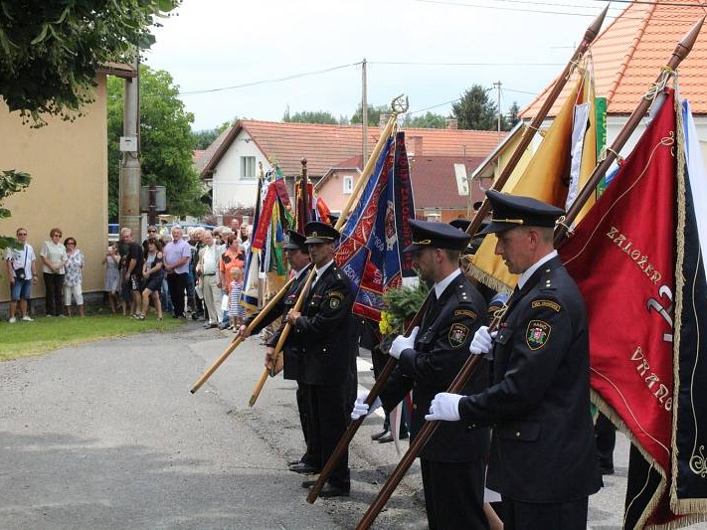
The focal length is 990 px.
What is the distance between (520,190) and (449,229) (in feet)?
1.88

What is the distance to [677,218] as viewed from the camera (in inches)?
182

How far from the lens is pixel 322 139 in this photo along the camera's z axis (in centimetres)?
6362

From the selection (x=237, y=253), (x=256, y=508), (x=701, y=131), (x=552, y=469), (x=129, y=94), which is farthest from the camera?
(x=701, y=131)

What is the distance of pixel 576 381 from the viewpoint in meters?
4.08

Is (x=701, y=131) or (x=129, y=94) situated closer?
(x=129, y=94)

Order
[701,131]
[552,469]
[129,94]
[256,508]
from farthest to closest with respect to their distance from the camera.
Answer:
[701,131], [129,94], [256,508], [552,469]

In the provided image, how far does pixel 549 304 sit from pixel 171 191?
51.9m

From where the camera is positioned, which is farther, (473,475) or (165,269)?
(165,269)

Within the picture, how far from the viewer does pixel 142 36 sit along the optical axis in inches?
293

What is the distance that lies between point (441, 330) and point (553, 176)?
4.12 feet

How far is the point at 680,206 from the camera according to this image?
4.63 metres

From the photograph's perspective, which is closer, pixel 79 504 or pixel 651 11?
pixel 79 504

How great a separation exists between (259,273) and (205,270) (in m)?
5.35

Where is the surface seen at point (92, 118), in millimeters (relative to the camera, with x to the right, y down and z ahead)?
(-5791, -3249, 22103)

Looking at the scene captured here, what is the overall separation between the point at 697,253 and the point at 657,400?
70 cm

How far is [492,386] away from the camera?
165 inches

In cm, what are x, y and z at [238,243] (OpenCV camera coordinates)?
(-207, -39, 1786)

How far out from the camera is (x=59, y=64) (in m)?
7.19

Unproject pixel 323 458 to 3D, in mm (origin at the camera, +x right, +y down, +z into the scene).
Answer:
(-226, 1470, 7522)

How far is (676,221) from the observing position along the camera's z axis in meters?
4.63

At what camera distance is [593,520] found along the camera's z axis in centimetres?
671

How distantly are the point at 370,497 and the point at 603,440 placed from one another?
1.99m
